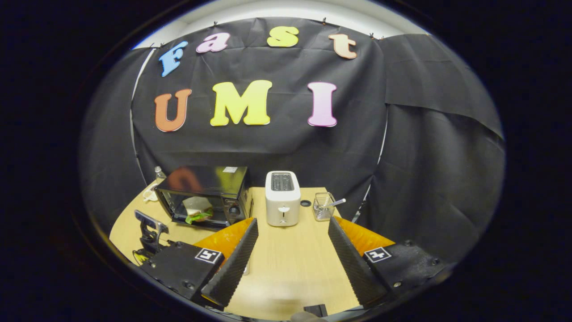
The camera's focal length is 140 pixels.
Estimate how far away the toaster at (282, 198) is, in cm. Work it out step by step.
True size ≈ 11.1 cm
Opposite edges: (266, 198), (300, 198)
Apparent size = 300 - 266 = 34 px
Depth = focal length · true size / apparent size = 140 · 11.1 / 34 = 45.7 cm
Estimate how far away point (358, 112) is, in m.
0.720
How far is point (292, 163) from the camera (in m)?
0.800
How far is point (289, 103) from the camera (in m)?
0.690
